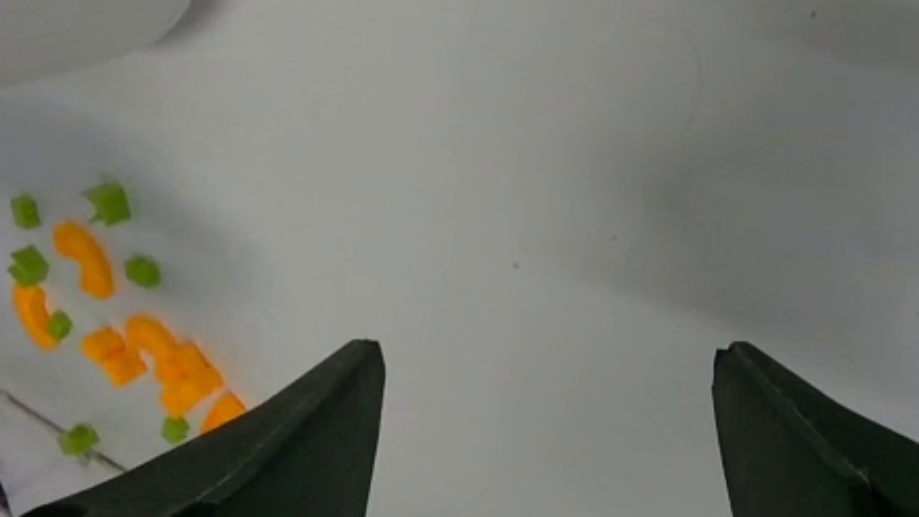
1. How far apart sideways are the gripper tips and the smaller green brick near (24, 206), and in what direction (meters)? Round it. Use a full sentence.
Compared with the fingertips, the smaller green brick near (24, 206) sits off to the side by 0.28 m to the left.
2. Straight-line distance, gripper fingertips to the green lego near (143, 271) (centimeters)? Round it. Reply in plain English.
Straight-line range from the fingertips to the green lego near (143, 271): 32 cm.
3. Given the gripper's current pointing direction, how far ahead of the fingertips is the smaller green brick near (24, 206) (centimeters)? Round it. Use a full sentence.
The forward offset of the smaller green brick near (24, 206) from the gripper's fingertips along the gripper's axis is 22 cm.
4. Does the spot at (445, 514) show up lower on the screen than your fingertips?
Yes.
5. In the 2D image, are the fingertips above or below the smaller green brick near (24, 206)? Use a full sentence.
In the 2D image, the fingertips are below the smaller green brick near (24, 206).
